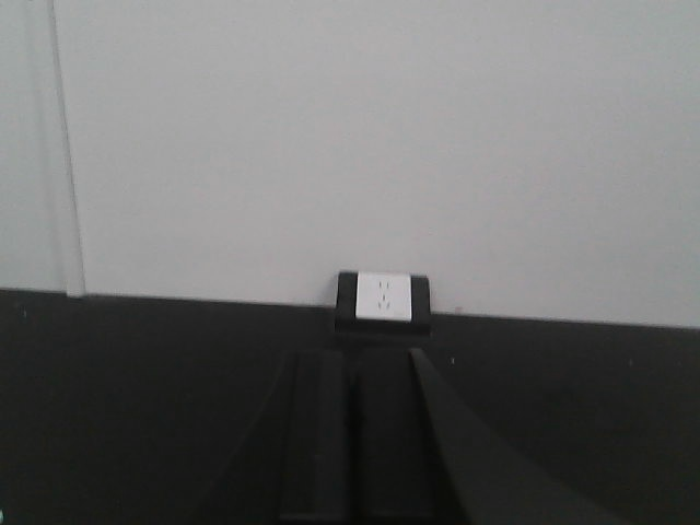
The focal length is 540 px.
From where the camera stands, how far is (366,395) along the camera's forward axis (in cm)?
10.0

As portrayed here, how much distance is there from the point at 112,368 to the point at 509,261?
603 mm

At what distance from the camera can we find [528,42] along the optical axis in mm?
761

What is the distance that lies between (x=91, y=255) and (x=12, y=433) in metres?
0.36

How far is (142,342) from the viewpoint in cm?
76.5

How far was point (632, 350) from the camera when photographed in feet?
2.66

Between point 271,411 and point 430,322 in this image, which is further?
point 430,322

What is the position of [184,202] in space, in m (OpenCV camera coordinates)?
(-0.262, -0.066, 0.853)

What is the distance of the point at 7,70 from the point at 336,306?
23.41 inches

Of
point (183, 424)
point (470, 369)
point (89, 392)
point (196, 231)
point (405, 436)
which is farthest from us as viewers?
point (196, 231)

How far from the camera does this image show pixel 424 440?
0.09m

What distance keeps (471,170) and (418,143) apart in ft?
0.30

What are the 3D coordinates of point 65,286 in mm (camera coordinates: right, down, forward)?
(-474, 69, 902)

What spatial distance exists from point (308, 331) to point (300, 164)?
25.7 centimetres

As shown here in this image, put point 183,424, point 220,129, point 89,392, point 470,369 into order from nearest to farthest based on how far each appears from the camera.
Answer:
point 183,424 → point 89,392 → point 470,369 → point 220,129

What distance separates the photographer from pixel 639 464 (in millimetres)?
581

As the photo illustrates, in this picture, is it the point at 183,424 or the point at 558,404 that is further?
the point at 558,404

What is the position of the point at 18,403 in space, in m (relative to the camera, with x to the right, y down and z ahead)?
(-0.384, 0.183, 0.627)

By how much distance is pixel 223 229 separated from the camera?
2.840 ft

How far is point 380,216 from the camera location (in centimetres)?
85.1

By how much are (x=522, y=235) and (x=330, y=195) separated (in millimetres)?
309

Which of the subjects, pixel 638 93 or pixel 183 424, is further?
pixel 638 93

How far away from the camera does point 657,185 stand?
2.696 ft
